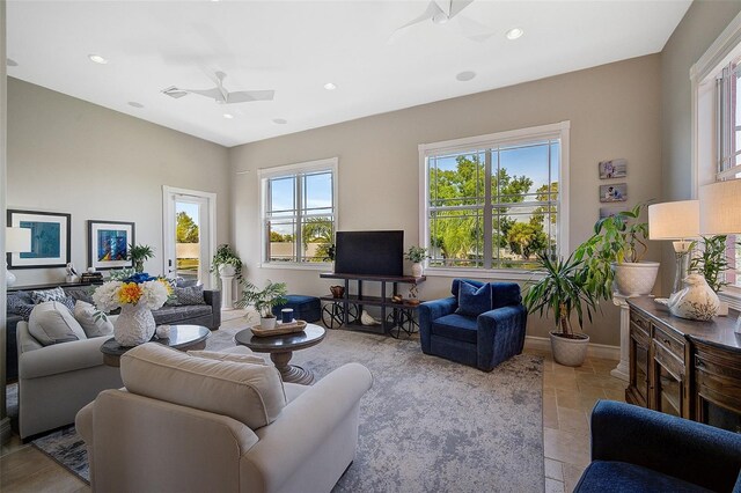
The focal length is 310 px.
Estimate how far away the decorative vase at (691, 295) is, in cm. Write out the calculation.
Edges: (668, 302), (720, 302)
True size: about 29.3 cm
Size in pixels = 720 - 668 = 52 px
Distance from the camera = focal length * true size / size in pixels = 310 * 29.3 / 52 = 174.7 cm
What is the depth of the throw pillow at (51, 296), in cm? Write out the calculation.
Edges: (31, 298), (65, 293)
True size: about 37.1 cm
Size in pixels = sqrt((65 - 31)^2 + (298 - 293)^2) = 34 px
Distance from the camera = focal length * true size / size in pixels = 310 * 37.1 / 34 = 338.3 cm
